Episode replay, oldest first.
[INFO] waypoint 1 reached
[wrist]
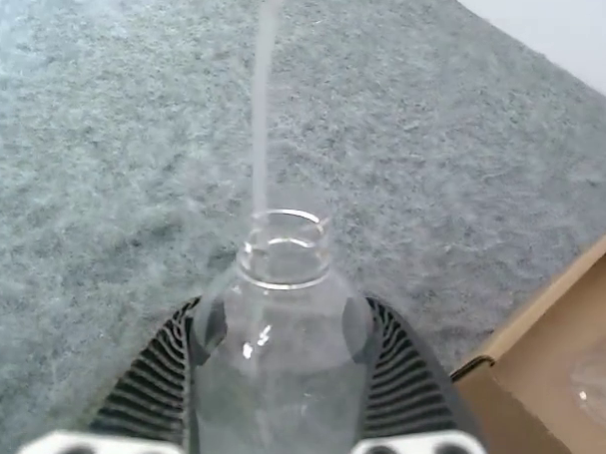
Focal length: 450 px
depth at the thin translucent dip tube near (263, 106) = 29.6 cm
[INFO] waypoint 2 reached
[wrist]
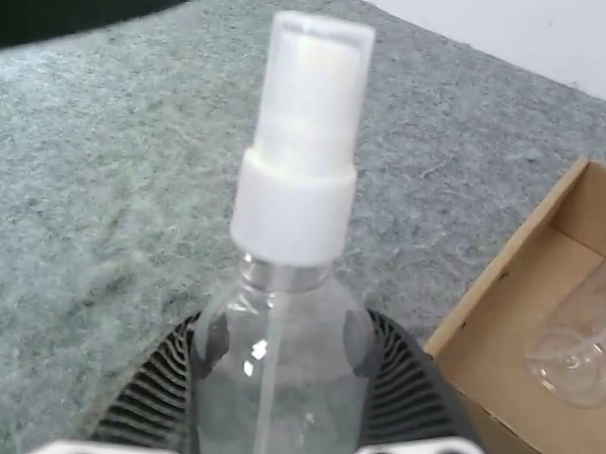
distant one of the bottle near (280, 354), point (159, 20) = point (159, 20)
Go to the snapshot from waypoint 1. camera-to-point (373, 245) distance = 24.3 cm
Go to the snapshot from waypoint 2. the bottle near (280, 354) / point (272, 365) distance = 0.3 cm
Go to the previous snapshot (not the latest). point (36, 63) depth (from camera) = 28.5 cm
